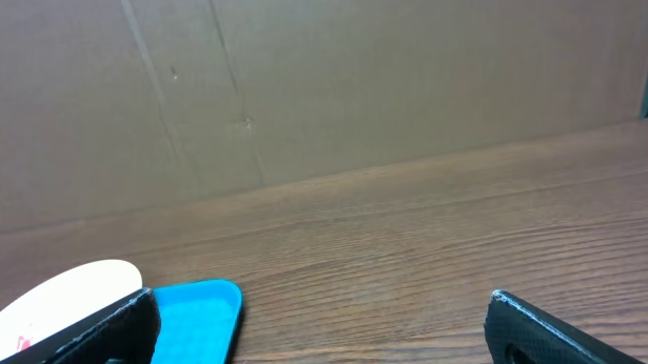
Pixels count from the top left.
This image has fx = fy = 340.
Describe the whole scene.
A wood-grain surface stretches in front of a plain grey-brown upright panel. A white rounded object and a bright blue object sit at the lower left, and two dark gripper fingers reach in from the bottom corners. Most of the surface is empty, and a bit of something dark teal shows at the right edge.
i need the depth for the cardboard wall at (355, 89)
56.5 centimeters.
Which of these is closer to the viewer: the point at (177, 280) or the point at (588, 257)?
The point at (588, 257).
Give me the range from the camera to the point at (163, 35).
53.8 centimeters.
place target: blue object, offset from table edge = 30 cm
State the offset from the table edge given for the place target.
The given offset from the table edge is 30 cm.
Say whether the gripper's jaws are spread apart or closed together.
The gripper's jaws are spread wide apart.
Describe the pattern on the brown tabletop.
It has a wood-grain pattern with long streaks running across it.
